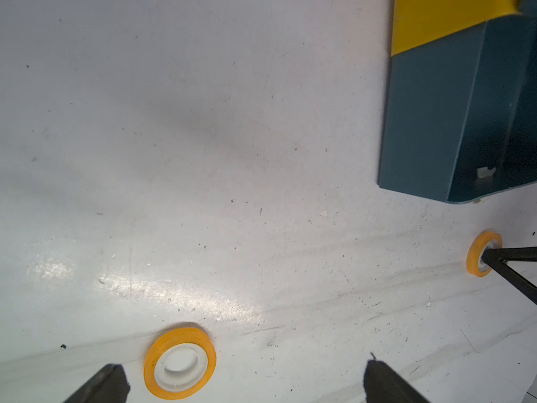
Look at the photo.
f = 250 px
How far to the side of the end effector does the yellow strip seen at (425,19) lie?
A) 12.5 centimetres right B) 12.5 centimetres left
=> A) 12.5 centimetres right
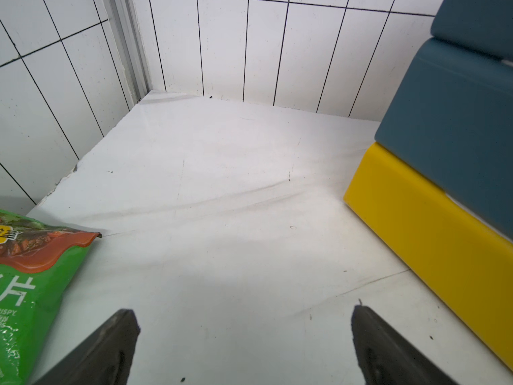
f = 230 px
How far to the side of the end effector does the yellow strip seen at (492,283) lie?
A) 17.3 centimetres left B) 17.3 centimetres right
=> B) 17.3 centimetres right
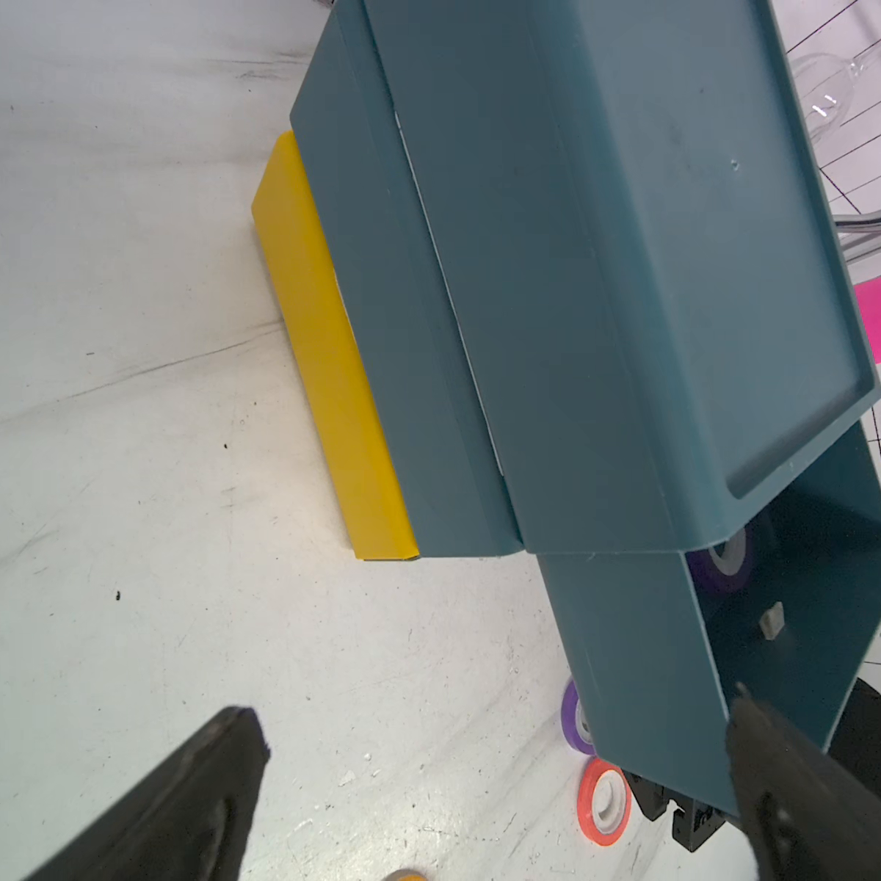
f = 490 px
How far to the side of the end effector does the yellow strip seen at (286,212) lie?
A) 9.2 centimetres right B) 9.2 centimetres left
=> B) 9.2 centimetres left
